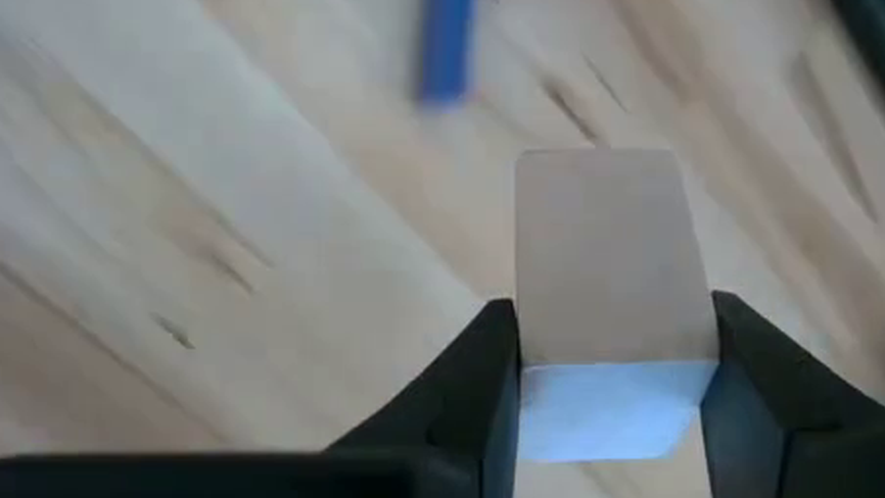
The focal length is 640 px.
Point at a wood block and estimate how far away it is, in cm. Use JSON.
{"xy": [615, 302], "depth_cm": 9.3}
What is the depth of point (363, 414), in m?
0.234
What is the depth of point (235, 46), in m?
0.208
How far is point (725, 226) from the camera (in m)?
0.297
